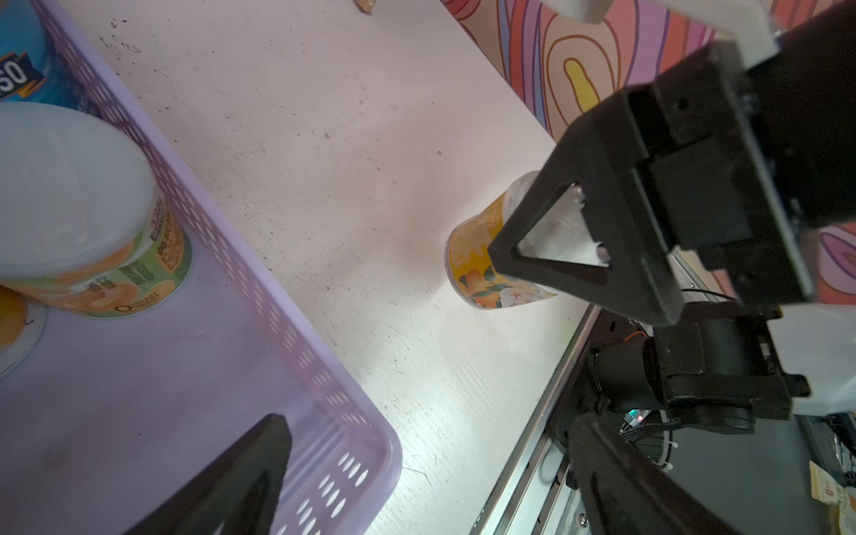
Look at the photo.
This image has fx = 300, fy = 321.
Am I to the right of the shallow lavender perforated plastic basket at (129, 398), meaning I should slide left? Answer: Yes
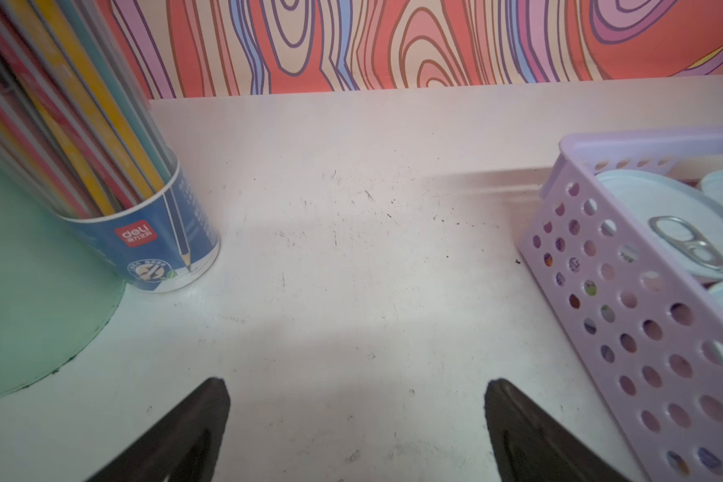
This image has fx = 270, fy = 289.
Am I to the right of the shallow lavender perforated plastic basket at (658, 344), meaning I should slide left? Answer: No
